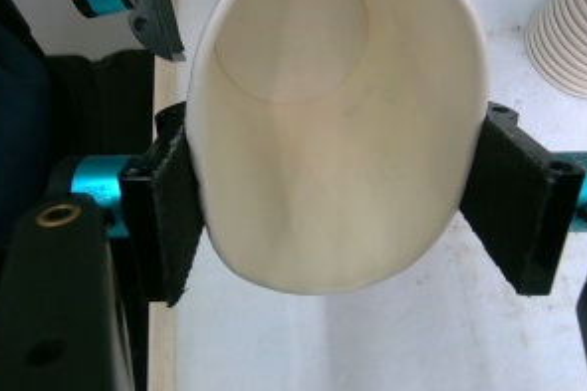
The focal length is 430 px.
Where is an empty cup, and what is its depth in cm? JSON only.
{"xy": [334, 114], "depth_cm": 14.8}
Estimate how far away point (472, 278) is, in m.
0.212
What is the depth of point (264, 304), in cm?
20.9
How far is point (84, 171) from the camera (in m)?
0.086
